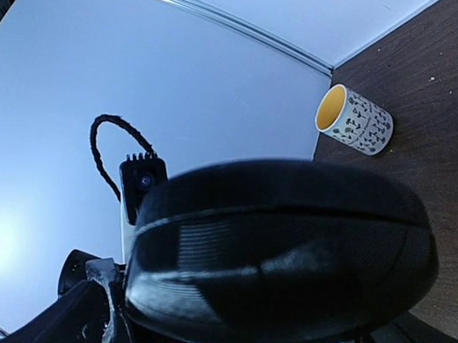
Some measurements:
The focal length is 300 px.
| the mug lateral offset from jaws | Right 20.5 cm |
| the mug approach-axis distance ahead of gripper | 35.6 cm |
